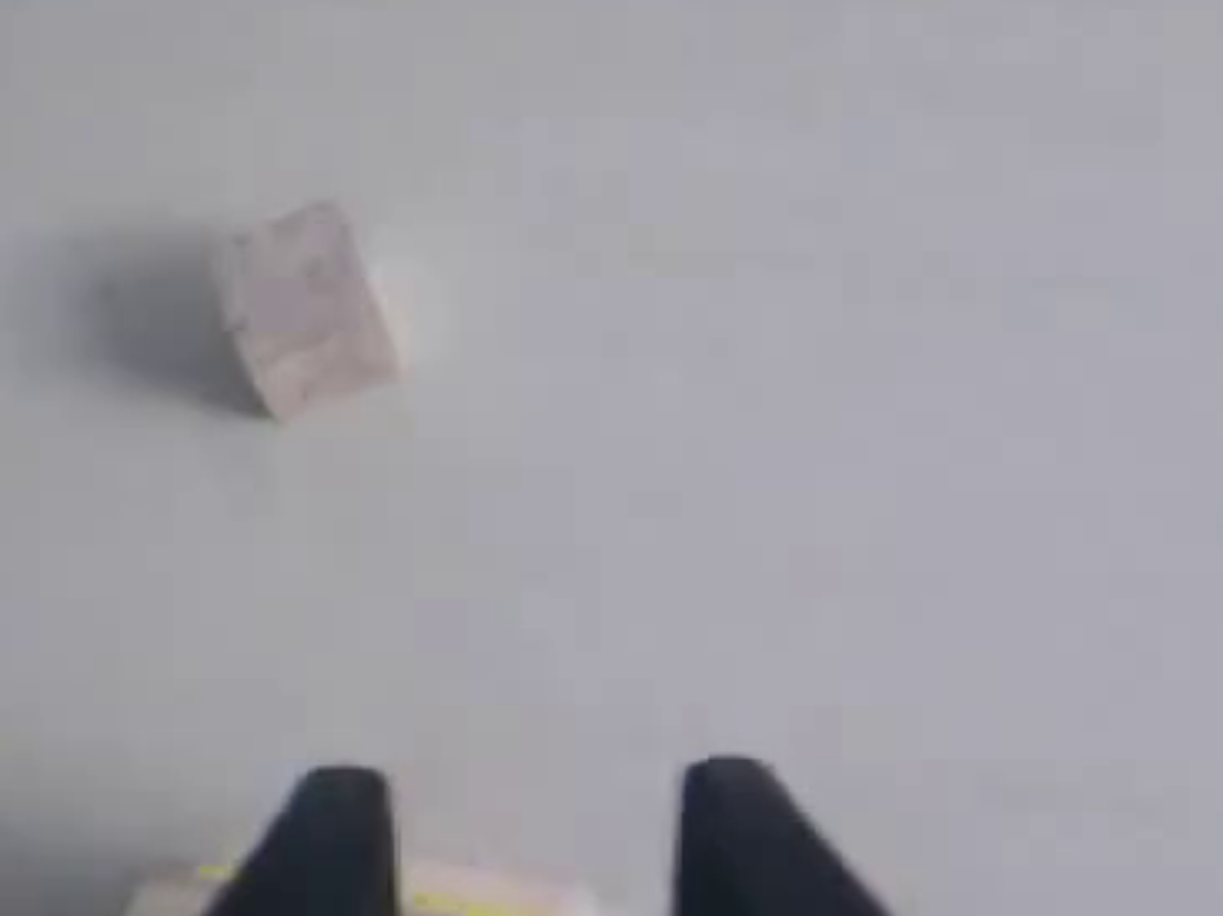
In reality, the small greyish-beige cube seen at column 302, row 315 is 0.039 meters wide.
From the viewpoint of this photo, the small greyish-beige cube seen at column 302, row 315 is 0.439 meters away.
